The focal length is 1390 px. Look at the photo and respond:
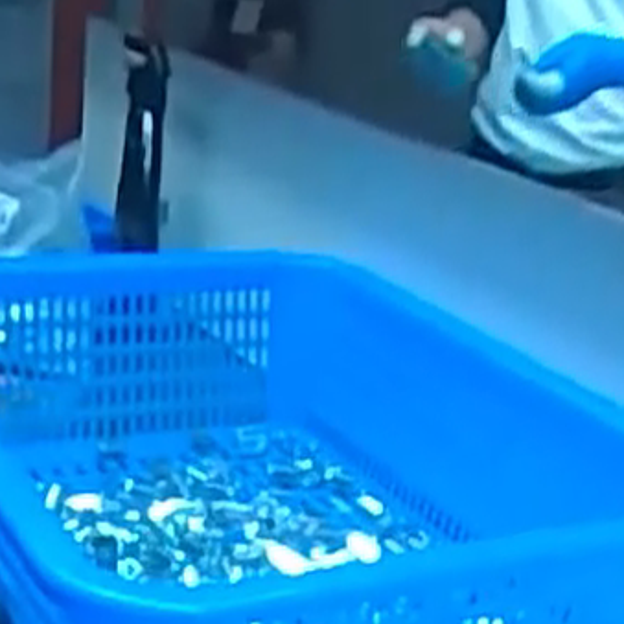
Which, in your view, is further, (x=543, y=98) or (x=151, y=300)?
(x=543, y=98)

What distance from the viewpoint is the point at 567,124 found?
1678 millimetres

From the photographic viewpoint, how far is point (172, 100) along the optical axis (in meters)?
1.147

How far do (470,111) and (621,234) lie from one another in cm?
85.8

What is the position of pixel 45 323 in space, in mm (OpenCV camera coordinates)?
(-178, 8, 926)

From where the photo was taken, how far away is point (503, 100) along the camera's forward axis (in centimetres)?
196.2

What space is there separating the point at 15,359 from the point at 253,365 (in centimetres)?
17.9

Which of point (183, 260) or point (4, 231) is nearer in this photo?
point (183, 260)

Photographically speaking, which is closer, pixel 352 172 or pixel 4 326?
pixel 4 326

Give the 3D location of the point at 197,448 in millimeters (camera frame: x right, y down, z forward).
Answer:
(-81, 97, 982)

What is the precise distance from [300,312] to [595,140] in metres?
0.852

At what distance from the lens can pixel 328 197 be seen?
1.223m

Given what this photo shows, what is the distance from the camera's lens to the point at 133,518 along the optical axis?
2.515ft

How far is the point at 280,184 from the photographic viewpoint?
3.958 feet

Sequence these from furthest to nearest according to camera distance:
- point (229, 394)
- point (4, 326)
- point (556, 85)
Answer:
point (556, 85) → point (229, 394) → point (4, 326)

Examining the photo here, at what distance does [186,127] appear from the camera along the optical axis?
117.0 centimetres

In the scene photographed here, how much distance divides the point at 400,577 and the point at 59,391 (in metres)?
0.495

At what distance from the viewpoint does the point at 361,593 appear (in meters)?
0.532

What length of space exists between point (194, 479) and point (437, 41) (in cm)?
96.2

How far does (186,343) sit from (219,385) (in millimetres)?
57

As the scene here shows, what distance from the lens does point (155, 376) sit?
987 millimetres

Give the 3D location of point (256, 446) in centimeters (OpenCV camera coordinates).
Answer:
(-3.9, 9.5, 97.9)

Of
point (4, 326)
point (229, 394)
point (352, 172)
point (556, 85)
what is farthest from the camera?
point (556, 85)
